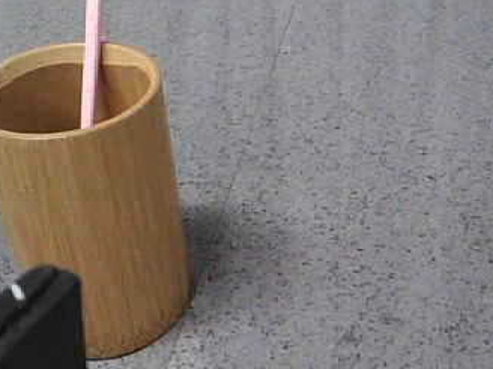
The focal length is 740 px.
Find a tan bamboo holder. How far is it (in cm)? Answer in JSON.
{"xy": [87, 200], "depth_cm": 30.5}
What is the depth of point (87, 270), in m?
0.33
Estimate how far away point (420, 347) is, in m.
0.36
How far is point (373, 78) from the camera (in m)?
0.56
